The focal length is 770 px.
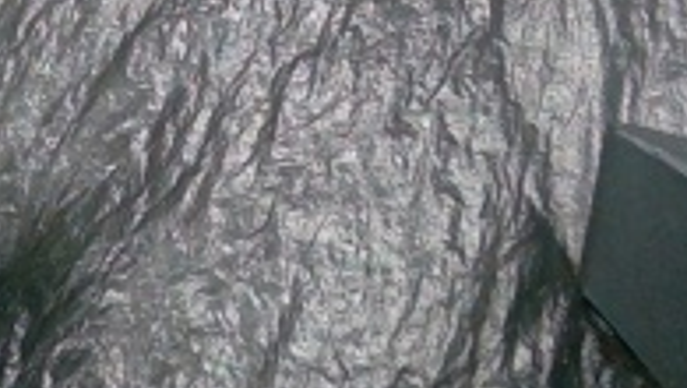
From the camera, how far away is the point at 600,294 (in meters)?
0.108

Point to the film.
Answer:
[294, 192]

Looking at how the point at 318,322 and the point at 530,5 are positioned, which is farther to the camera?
the point at 530,5

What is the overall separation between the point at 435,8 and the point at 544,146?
2.8 cm

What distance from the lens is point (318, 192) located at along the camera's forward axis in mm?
112

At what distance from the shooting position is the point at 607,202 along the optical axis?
9.1 centimetres

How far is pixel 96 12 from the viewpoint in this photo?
117 mm

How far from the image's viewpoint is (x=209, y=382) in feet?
0.329

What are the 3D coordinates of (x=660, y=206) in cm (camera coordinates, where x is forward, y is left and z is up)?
(8.4, -3.1, -0.1)

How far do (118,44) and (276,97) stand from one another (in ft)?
0.087

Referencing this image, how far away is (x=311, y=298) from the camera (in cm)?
10.6

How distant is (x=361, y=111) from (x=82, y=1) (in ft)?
0.158

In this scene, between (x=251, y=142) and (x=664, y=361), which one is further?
(x=251, y=142)

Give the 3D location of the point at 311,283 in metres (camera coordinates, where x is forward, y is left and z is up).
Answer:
(0.107, 0.005, -0.012)

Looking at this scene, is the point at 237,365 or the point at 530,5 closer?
the point at 237,365

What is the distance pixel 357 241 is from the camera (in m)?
0.110

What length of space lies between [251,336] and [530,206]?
0.044 m

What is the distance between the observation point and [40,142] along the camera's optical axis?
0.354 ft
